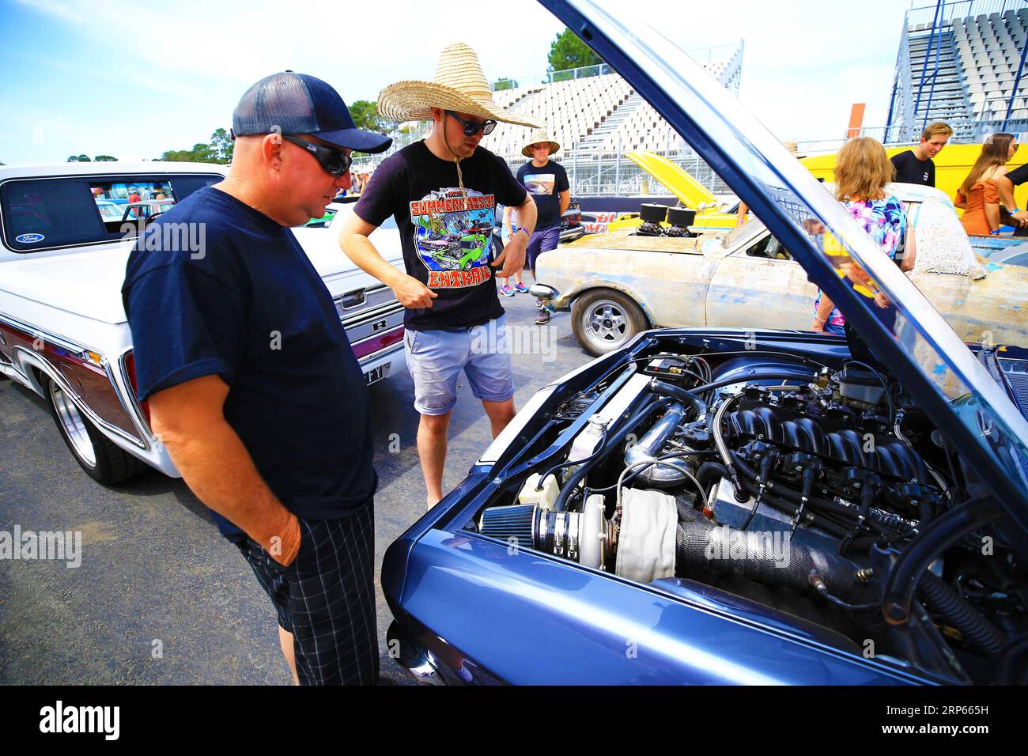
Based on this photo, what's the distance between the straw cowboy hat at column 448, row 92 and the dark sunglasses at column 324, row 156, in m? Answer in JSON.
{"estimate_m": 0.86}

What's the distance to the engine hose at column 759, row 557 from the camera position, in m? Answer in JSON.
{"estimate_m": 1.29}

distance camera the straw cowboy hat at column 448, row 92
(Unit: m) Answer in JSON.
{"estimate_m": 1.87}

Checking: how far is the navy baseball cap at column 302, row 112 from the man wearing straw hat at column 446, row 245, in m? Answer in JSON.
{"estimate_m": 1.00}

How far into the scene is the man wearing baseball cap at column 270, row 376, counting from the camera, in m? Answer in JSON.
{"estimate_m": 1.16}

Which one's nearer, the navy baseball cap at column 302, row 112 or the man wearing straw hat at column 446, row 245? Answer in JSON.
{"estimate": "navy baseball cap"}

